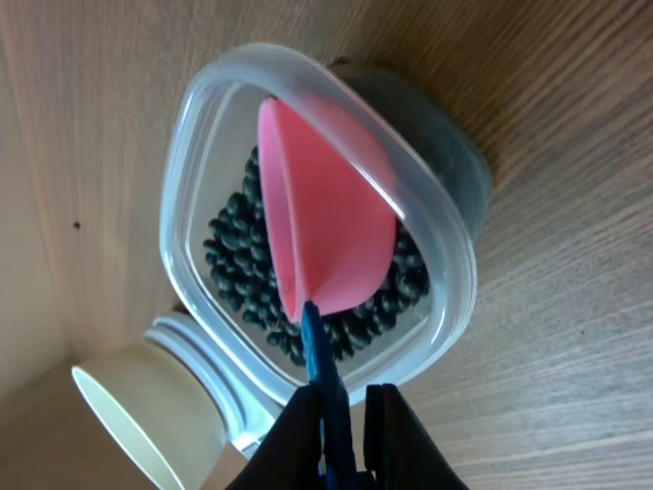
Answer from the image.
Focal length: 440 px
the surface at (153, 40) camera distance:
265mm.
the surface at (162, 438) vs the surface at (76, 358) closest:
The surface at (162, 438).
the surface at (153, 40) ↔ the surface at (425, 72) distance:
180mm.
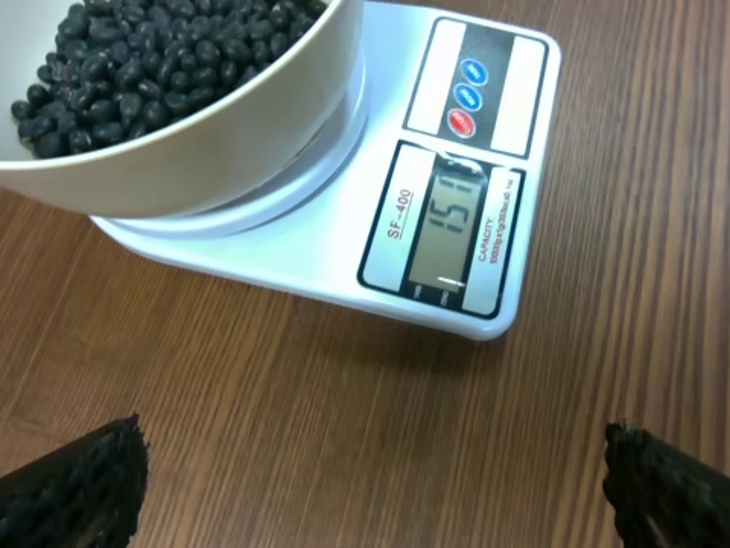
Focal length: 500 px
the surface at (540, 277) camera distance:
205mm.
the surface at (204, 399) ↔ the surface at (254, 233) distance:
72mm.
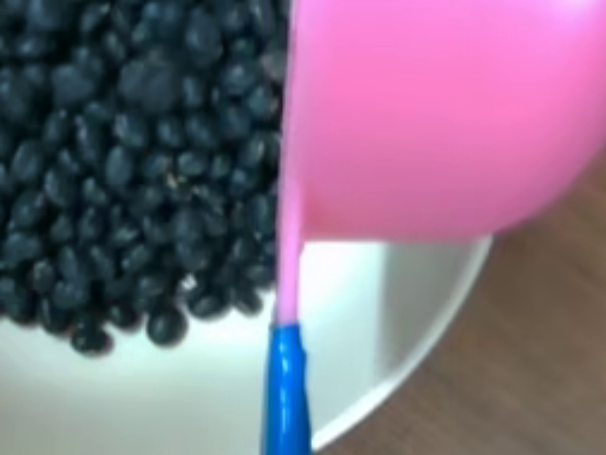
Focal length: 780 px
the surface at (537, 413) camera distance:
274mm.
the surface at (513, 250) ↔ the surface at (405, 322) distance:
118mm.
